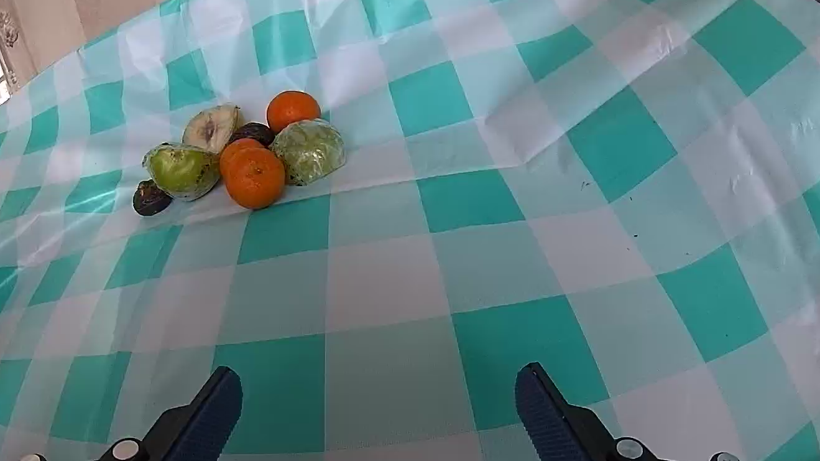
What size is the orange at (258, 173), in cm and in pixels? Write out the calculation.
Actual span ≈ 4.0 cm
Edge pixels: (235, 200), (275, 155)
Apparent span = √((275 − 235)² + (200 − 155)²) = 60 px
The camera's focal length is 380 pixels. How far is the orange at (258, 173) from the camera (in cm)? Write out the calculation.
Distance from the camera = focal length × actual span ÷ apparent span = 380 × 4.0 ÷ 60 = 25.3 cm
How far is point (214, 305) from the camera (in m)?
0.20
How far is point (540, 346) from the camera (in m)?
0.15
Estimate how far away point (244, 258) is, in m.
0.22
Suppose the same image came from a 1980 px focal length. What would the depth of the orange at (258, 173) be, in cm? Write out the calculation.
Distance from the camera = focal length × actual span ÷ apparent span = 1980 × 4.0 ÷ 60 = 132.0 cm
